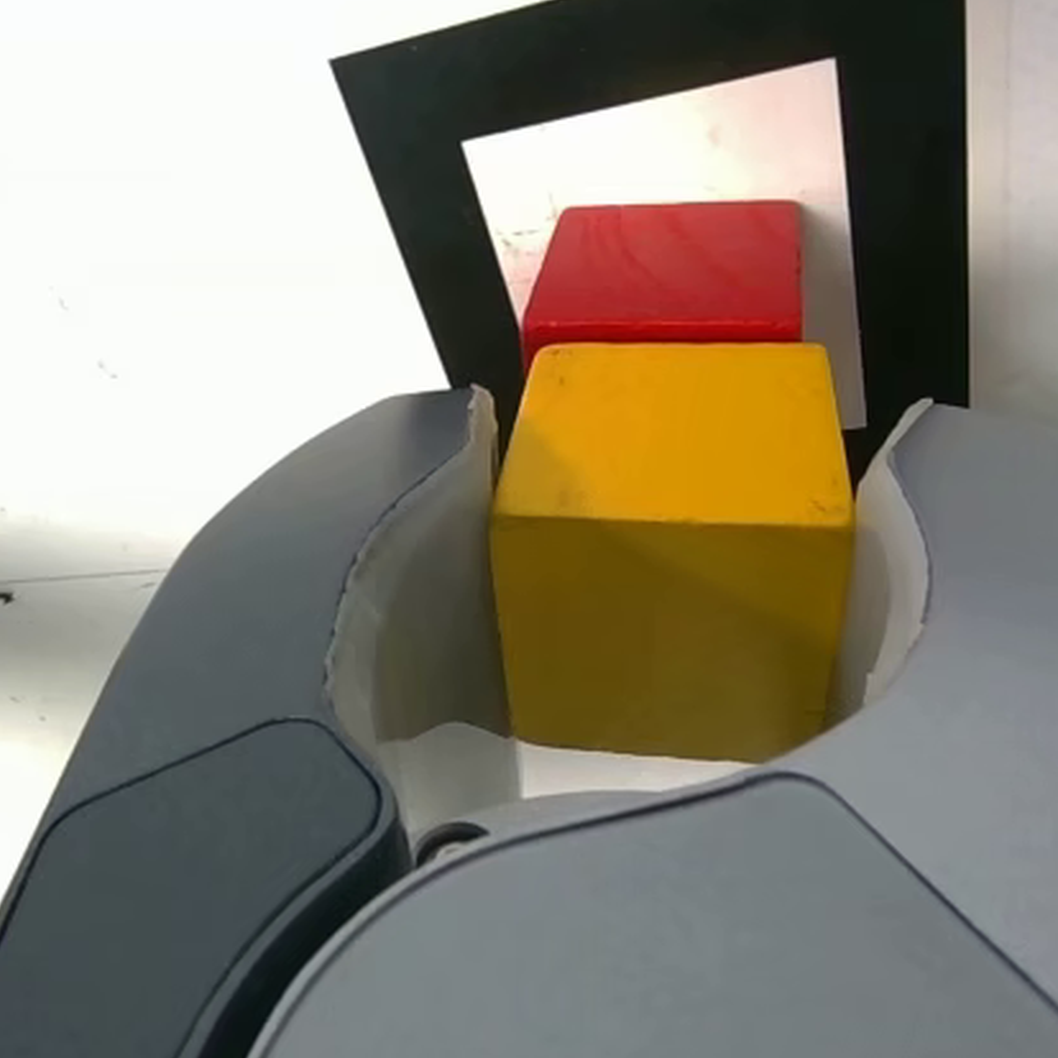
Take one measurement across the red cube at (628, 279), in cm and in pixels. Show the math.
Real span ≈ 4.0 cm
Opposite edges: (532, 288), (802, 263)
Span in the image = √((802 - 532)² + (288 - 263)²) = 271 px
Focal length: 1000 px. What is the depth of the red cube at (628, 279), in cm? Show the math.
Distance from the camera = focal length × real span / span in the image = 1000 × 4.0 / 271 = 14.8 cm
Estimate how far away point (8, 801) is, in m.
0.369
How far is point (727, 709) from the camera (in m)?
0.117
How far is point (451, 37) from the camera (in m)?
0.160
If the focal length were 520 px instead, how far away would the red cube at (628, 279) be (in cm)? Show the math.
Distance from the camera = focal length × real span / span in the image = 520 × 4.0 / 271 = 7.7 cm
